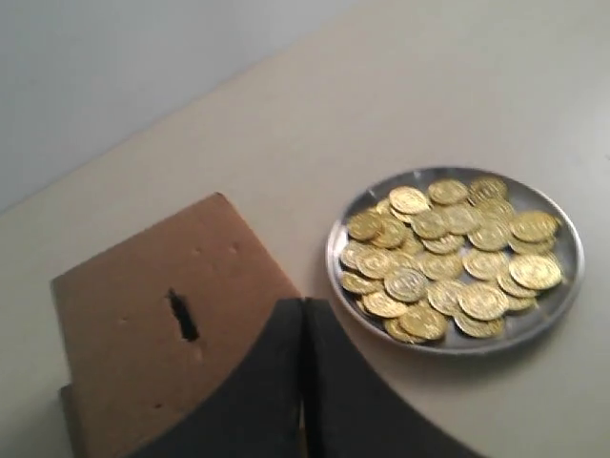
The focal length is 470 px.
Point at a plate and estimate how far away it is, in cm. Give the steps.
Pixel: (524, 326)
Endpoints: (327, 260), (583, 260)
Size in the image = 583 − 327 = 256 px
Real size ≈ 19.7 cm
Depth = focal length × real size ÷ size in the image = 470 × 19.7 ÷ 256 = 36.2 cm
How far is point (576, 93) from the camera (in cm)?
51.9
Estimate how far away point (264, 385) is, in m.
0.076
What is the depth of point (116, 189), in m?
0.574
